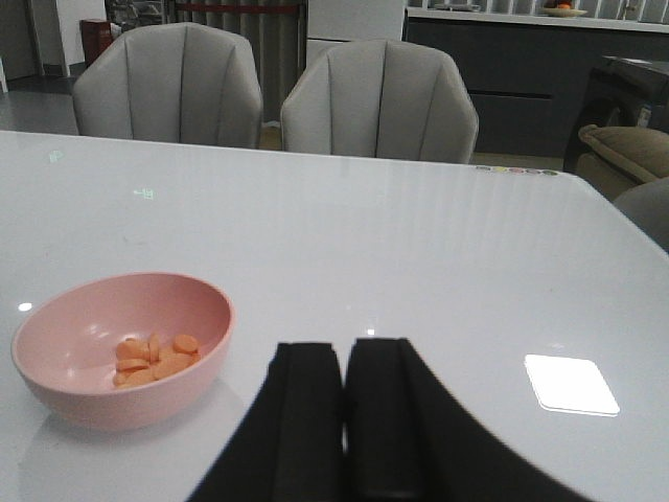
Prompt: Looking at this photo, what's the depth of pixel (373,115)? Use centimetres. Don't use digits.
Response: one hundred thirty-two centimetres

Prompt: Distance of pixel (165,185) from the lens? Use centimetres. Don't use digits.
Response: seventy-four centimetres

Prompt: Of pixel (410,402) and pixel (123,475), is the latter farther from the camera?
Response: yes

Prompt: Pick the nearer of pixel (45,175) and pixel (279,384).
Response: pixel (279,384)

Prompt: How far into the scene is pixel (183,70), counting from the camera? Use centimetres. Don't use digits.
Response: one hundred thirty-eight centimetres

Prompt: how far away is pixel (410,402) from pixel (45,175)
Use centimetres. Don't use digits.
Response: seventy-nine centimetres

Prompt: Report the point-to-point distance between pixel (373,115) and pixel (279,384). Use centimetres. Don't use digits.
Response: one hundred twenty-eight centimetres

